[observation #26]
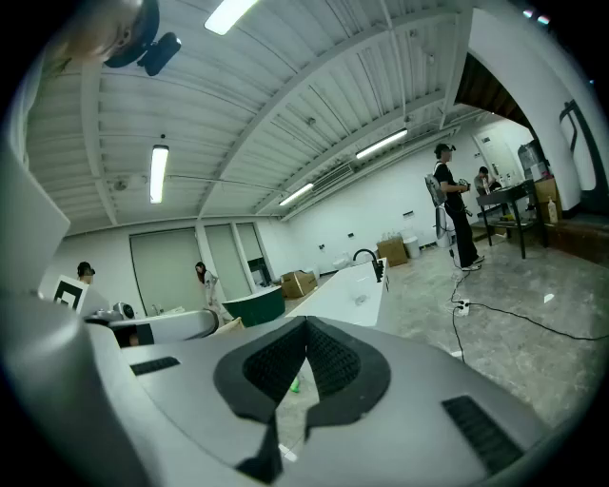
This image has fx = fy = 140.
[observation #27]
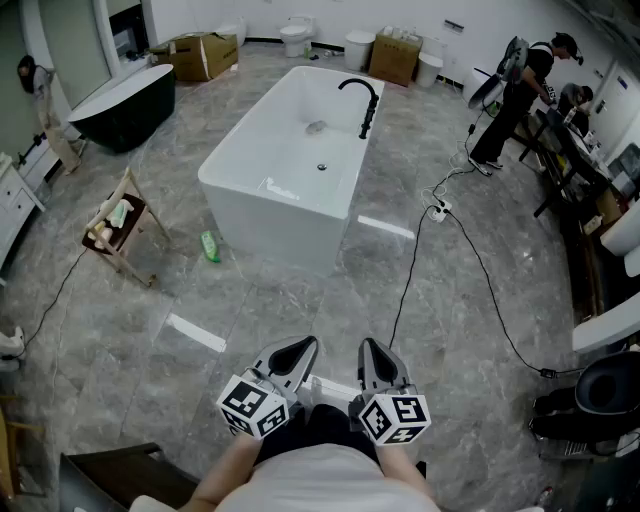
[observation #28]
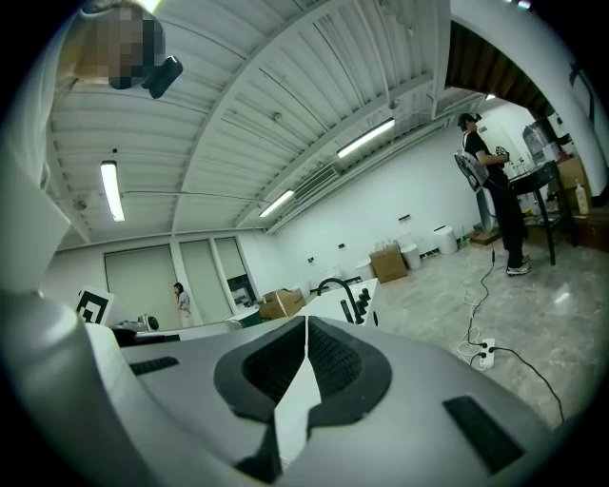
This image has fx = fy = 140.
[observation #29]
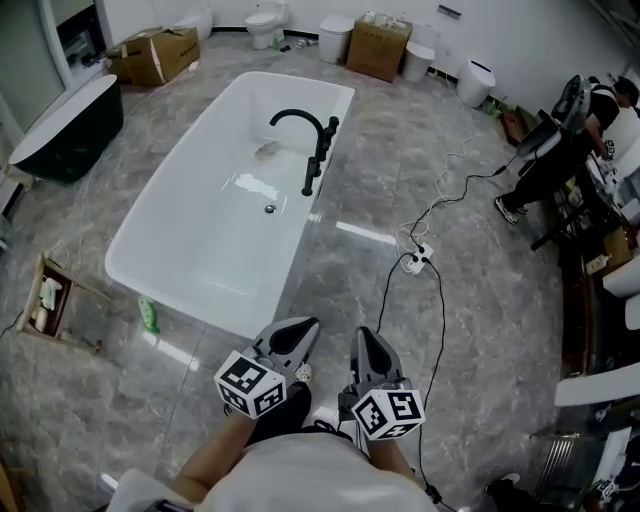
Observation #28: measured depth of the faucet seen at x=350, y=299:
0.7 meters
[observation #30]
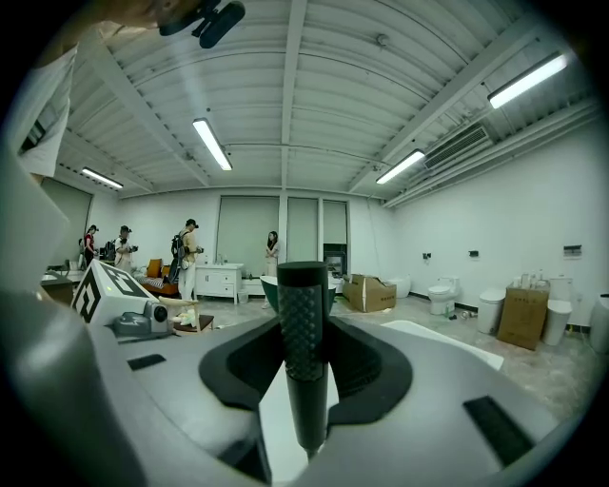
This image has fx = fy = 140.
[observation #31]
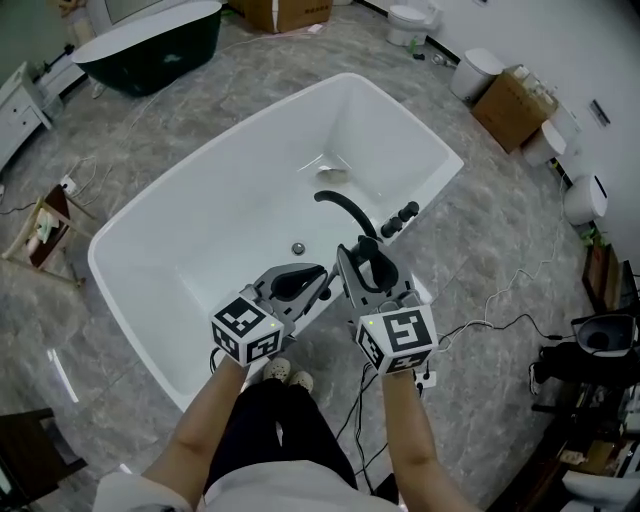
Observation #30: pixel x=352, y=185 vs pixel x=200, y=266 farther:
pixel x=352, y=185
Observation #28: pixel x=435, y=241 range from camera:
2.5 meters
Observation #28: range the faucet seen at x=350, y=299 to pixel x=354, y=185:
3.6 meters
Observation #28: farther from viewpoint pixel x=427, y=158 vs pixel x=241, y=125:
pixel x=427, y=158
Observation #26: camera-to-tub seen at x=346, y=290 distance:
2.0 meters
